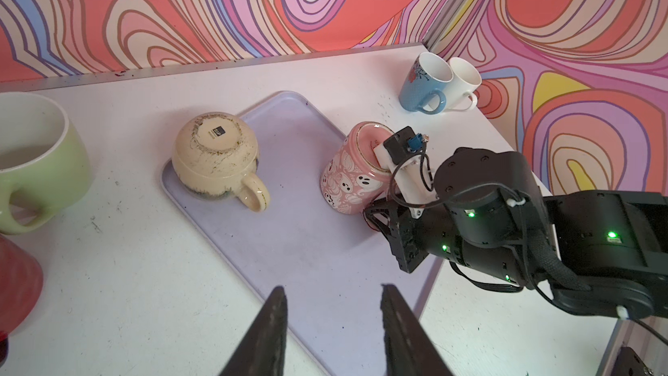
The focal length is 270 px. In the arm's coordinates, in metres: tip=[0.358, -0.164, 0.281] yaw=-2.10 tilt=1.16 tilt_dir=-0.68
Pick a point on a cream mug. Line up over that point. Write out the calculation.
Cream mug: at (215, 158)
Going straight down, the gripper lands at: (249, 354)
Error right in the picture ≈ -0.077 m
Error up in the picture ≈ 0.162 m
Picture right, in the arm's axes = (cos(yaw), sin(yaw)) = (cos(-2.10), sin(-2.10)) = (-0.505, -0.863)
Picture up, in the arm's axes = (-sin(yaw), cos(yaw)) = (0.863, -0.505)
Move = error right · picture right + error up · picture up = -0.077 · (-0.505, -0.863) + 0.162 · (0.863, -0.505) = (0.179, -0.015) m
Goal = tip + move = (0.358, -0.164) + (0.179, -0.015) = (0.537, -0.179) m
Distance to move = √(0.179² + (-0.015)²) = 0.180 m
Lined up before moving (within 0.02 m)? 0.180 ≥ 0.02, so no
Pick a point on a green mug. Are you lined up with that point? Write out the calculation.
Green mug: at (13, 143)
Going straight down, the gripper lands at: (249, 354)
Error right in the picture ≈ -0.271 m
Error up in the picture ≈ 0.159 m
Picture right, in the arm's axes = (cos(yaw), sin(yaw)) = (cos(-2.10), sin(-2.10)) = (-0.505, -0.863)
Picture up, in the arm's axes = (-sin(yaw), cos(yaw)) = (0.863, -0.505)
Move = error right · picture right + error up · picture up = -0.271 · (-0.505, -0.863) + 0.159 · (0.863, -0.505) = (0.274, 0.154) m
Goal = tip + move = (0.358, -0.164) + (0.274, 0.154) = (0.632, -0.010) m
Distance to move = √(0.274² + 0.154²) = 0.314 m
Lined up (within 0.02 m)? 0.314 ≥ 0.02, so no
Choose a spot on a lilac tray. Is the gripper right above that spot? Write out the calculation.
Lilac tray: at (304, 247)
Going straight down, the gripper lands at: (249, 354)
Error right in the picture ≈ 0.051 m
Error up in the picture ≈ 0.112 m
Picture right, in the arm's axes = (cos(yaw), sin(yaw)) = (cos(-2.10), sin(-2.10)) = (-0.505, -0.863)
Picture up, in the arm's axes = (-sin(yaw), cos(yaw)) = (0.863, -0.505)
Move = error right · picture right + error up · picture up = 0.051 · (-0.505, -0.863) + 0.112 · (0.863, -0.505) = (0.071, -0.101) m
Goal = tip + move = (0.358, -0.164) + (0.071, -0.101) = (0.429, -0.265) m
Distance to move = √(0.071² + (-0.101)²) = 0.123 m
Lined up (within 0.02 m)? 0.123 ≥ 0.02, so no
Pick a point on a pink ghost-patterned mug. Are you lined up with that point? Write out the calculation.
Pink ghost-patterned mug: at (354, 178)
Going straight down, the gripper lands at: (249, 354)
Error right in the picture ≈ 0.093 m
Error up in the picture ≈ 0.172 m
Picture right, in the arm's axes = (cos(yaw), sin(yaw)) = (cos(-2.10), sin(-2.10)) = (-0.505, -0.863)
Picture up, in the arm's axes = (-sin(yaw), cos(yaw)) = (0.863, -0.505)
Move = error right · picture right + error up · picture up = 0.093 · (-0.505, -0.863) + 0.172 · (0.863, -0.505) = (0.101, -0.167) m
Goal = tip + move = (0.358, -0.164) + (0.101, -0.167) = (0.459, -0.331) m
Distance to move = √(0.101² + (-0.167)²) = 0.195 m
Lined up (within 0.02 m)? 0.195 ≥ 0.02, so no
